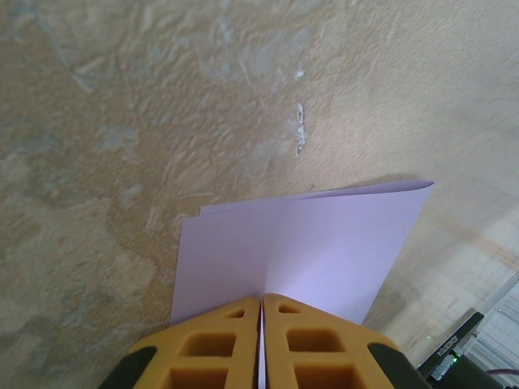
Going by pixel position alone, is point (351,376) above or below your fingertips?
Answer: Below.
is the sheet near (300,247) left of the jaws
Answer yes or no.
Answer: No.
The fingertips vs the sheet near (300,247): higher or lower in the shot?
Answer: Lower.
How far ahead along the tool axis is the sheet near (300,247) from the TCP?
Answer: Around 0.6 centimetres.
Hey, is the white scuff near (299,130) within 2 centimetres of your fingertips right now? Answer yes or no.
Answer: No.
